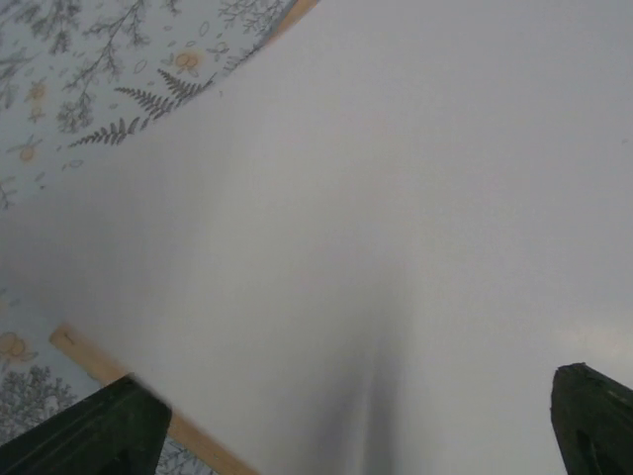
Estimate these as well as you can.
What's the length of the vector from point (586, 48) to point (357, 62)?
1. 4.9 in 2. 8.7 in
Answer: 1
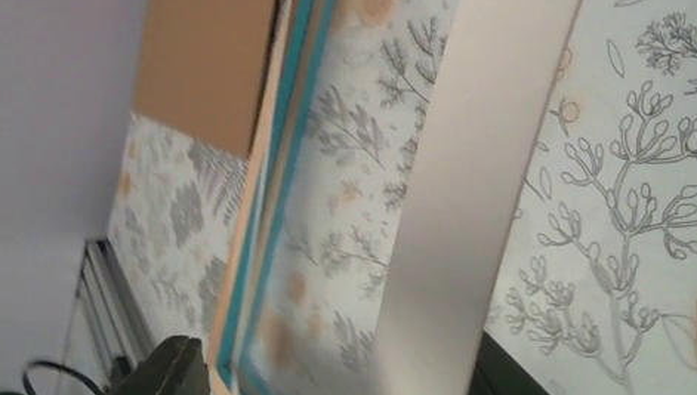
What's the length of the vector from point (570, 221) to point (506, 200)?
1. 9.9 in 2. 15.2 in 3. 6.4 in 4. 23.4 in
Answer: 3
